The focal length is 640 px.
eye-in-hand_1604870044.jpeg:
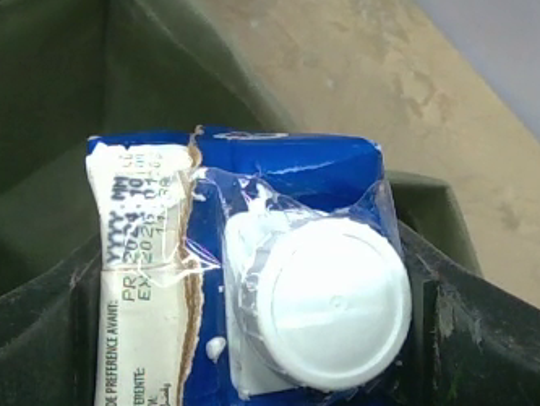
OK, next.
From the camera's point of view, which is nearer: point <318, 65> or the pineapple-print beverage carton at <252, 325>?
pineapple-print beverage carton at <252, 325>
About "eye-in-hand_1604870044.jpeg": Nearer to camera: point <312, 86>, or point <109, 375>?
point <109, 375>
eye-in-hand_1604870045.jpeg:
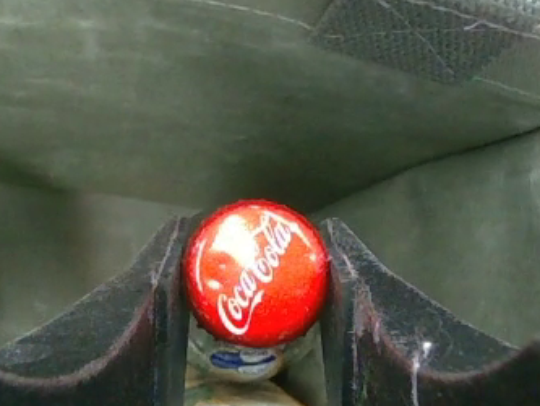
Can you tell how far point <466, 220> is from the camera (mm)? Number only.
199
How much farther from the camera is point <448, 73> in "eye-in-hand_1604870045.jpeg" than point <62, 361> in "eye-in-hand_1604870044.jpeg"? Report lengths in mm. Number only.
50
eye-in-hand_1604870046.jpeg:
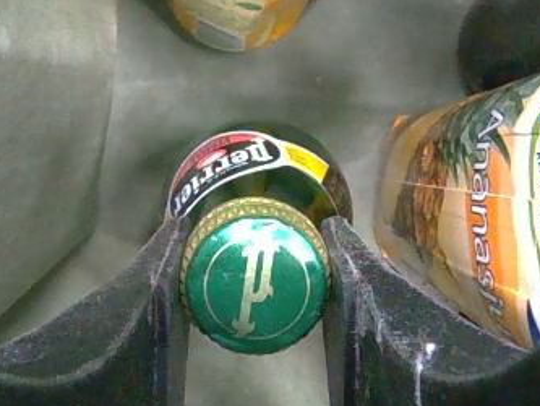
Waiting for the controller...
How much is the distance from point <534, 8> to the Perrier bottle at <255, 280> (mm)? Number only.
176
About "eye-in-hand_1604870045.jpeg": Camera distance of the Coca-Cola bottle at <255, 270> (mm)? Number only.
112
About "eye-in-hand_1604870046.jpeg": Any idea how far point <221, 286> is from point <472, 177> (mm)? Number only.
83
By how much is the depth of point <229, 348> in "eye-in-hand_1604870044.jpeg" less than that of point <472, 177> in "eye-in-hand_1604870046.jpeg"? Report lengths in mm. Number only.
53
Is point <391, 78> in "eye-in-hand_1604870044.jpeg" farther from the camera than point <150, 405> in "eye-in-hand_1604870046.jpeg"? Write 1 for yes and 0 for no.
1
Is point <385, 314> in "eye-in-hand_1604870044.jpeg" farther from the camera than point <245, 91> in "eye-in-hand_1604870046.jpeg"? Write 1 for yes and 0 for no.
0
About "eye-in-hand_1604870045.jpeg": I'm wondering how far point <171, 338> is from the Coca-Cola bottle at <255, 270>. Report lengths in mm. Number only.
20
